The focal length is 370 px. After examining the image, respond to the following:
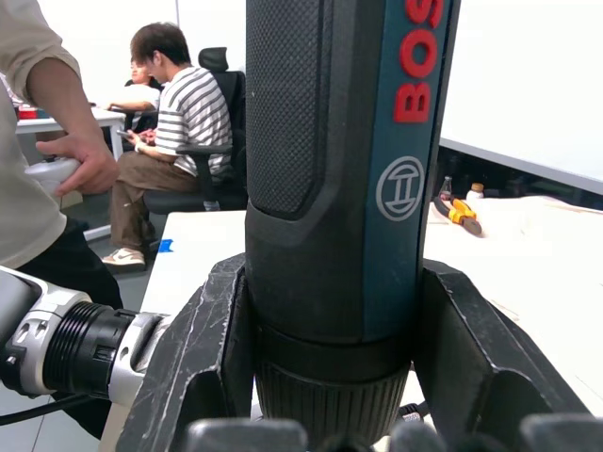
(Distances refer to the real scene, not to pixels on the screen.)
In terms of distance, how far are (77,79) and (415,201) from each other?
681 mm

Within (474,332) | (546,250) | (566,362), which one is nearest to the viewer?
(474,332)

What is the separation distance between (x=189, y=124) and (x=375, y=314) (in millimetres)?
1635

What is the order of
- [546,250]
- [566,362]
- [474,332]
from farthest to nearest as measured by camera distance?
[546,250]
[566,362]
[474,332]

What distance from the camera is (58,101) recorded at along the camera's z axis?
56.4 centimetres

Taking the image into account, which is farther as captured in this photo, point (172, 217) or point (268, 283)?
point (172, 217)

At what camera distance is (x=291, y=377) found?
7.5 cm

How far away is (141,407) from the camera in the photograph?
0.177 feet

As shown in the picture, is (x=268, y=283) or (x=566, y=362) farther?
(x=566, y=362)

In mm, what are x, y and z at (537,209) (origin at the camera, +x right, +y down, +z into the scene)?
(373, -22, 582)

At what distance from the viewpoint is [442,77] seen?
61mm

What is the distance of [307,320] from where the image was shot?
6.9 centimetres

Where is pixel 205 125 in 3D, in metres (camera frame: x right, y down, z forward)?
(-0.406, -0.417, 1.590)

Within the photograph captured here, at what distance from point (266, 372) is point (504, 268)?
0.49 metres

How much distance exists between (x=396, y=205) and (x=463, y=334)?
0.03m

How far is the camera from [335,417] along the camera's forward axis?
0.08 metres

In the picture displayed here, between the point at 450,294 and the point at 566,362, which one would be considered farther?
the point at 566,362

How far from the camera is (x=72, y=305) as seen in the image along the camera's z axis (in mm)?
232

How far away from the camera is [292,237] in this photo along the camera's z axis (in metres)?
0.06

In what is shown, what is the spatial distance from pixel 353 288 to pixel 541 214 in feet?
2.06

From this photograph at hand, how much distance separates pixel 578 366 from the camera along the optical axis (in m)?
0.33

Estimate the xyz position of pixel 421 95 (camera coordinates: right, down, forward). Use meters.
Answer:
(0.019, -0.020, 0.059)
